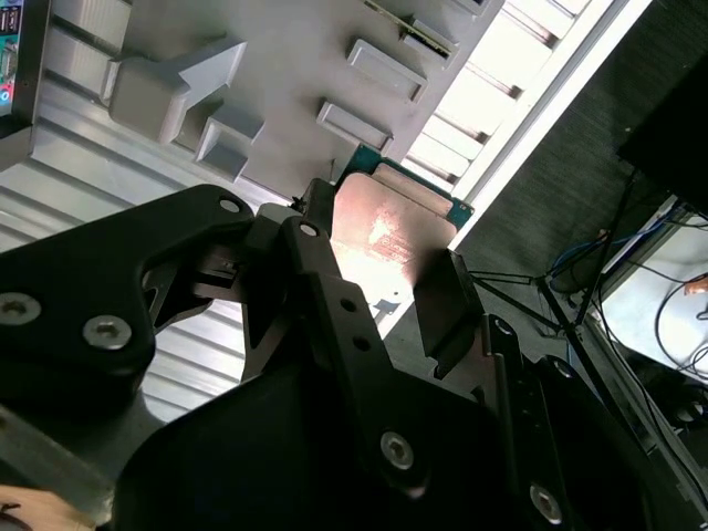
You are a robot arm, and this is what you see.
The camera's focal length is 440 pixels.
Looking at this photo, what's the depth of the cpu @ x=387, y=227 (cm)?
Answer:
14.8 cm.
Need to know the nearer one: the surface at x=678, y=425 or the fixture @ x=278, y=56.
Answer:
The fixture @ x=278, y=56.
Please tell me the depth of the surface at x=328, y=339 as seen from the camera. Use cm.
Answer:
8.0 cm.
Estimate the distance from the camera to the surface at x=142, y=198. Use cm.
Answer:
37.8 cm.
how far between the fixture @ x=278, y=56 and the cpu @ x=387, y=227
Use cm.
Answer:
21.8 cm.
Between the surface at x=601, y=99 and the surface at x=579, y=56, which is nearer the lens?
Answer:
The surface at x=579, y=56.
Estimate how far from the lens the surface at x=647, y=437 is. Use cm.
Answer:
103.7 cm.
How far would I have to move to get from the surface at x=328, y=339 to the surface at x=647, y=437 in a straight line (cm)?
Answer:
125.9 cm.
